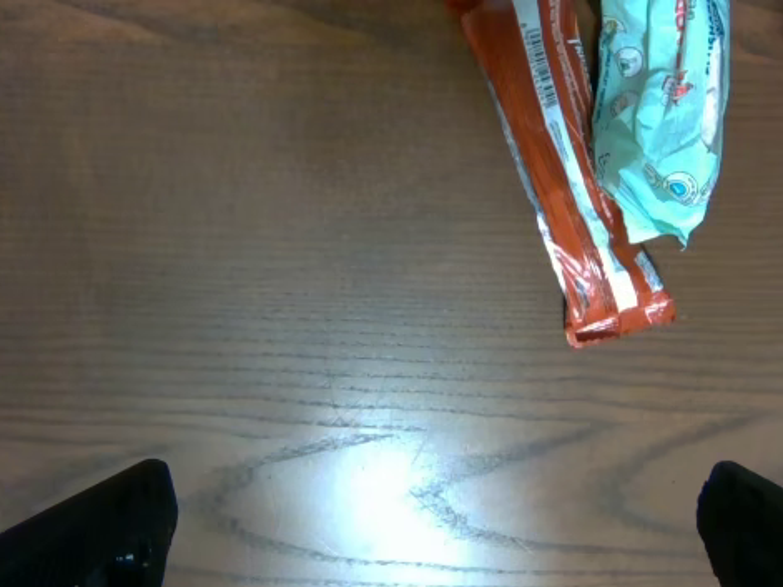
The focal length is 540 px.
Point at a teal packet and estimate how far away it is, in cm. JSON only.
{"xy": [665, 35], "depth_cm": 20.5}
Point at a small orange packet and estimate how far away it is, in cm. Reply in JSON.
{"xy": [521, 32], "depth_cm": 21.3}
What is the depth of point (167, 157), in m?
0.23
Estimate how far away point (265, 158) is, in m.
0.24
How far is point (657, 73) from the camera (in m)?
0.21
